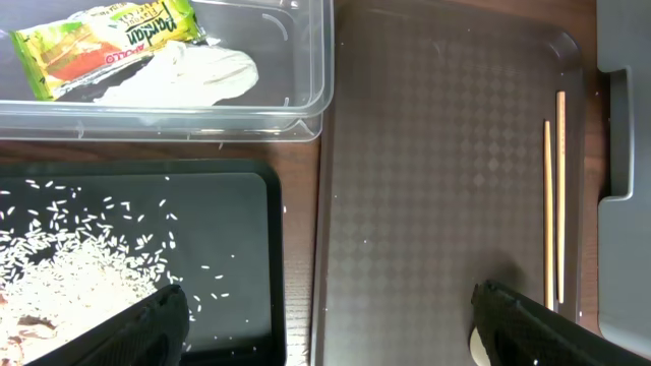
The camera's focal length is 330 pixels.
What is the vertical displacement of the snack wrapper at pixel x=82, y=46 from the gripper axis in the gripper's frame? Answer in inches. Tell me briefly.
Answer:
2.2 in up.
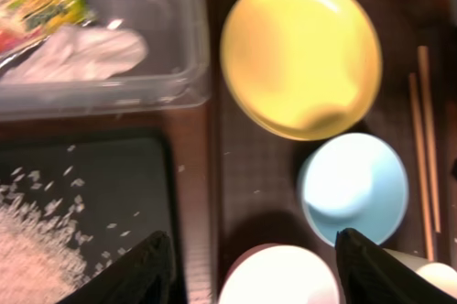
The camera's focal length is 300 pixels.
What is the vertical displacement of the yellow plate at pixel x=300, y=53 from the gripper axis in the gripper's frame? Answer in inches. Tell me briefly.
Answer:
0.4 in up.
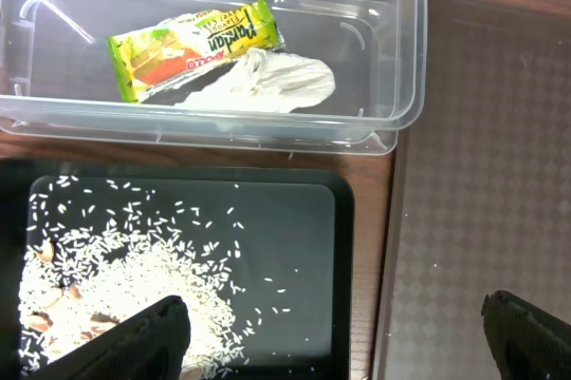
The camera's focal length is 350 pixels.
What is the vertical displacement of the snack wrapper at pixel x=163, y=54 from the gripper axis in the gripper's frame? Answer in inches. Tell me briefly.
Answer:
2.0 in up.
